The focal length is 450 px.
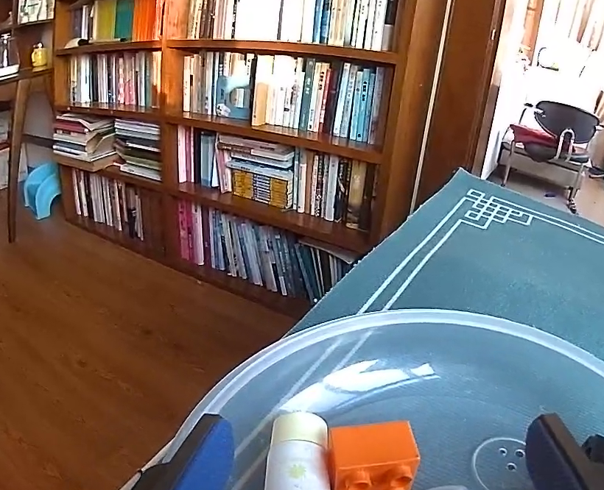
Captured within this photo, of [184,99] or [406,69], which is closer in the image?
[406,69]

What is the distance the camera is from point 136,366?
1209mm

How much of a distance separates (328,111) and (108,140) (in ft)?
3.182

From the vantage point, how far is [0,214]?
6.827 feet

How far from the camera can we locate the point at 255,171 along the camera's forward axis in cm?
138.4

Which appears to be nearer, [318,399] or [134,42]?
[318,399]

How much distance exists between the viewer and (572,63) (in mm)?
3381

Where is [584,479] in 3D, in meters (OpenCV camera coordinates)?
(0.056, 0.047, 0.069)

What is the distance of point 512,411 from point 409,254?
0.529ft

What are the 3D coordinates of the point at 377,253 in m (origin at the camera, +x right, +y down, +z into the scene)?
(0.056, 0.006, 0.335)

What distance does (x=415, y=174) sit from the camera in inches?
48.79

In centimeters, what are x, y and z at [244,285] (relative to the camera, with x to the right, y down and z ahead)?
(-19.6, 13.6, 153.6)

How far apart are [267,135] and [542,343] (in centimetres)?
115.1

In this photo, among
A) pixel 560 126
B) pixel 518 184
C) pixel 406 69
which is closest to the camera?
pixel 406 69

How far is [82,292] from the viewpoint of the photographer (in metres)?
1.505

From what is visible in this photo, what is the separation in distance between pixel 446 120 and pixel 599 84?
3340 millimetres

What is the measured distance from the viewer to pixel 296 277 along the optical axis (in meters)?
1.433

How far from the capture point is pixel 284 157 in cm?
131.2

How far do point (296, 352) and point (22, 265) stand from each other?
6.153 feet

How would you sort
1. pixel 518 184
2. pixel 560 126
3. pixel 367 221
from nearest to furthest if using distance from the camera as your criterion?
pixel 367 221 → pixel 560 126 → pixel 518 184

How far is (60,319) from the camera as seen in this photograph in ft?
4.478

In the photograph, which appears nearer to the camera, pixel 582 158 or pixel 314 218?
pixel 314 218

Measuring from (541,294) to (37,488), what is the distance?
1.095 m
